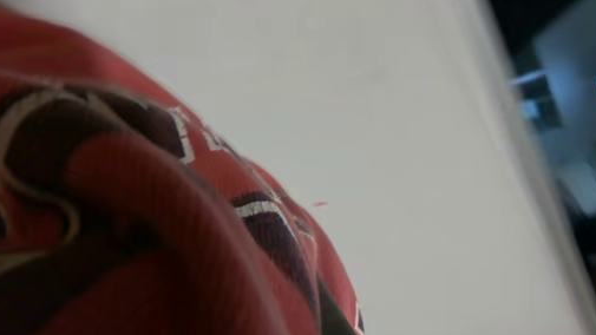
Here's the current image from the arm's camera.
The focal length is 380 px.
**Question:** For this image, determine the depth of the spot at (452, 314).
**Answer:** Roughly 495 millimetres.

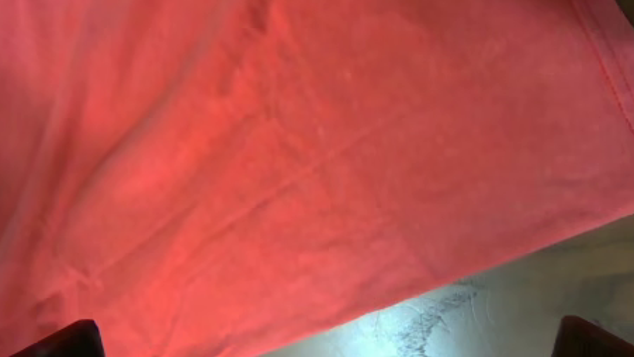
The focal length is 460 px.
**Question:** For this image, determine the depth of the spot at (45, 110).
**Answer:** Roughly 316 millimetres.

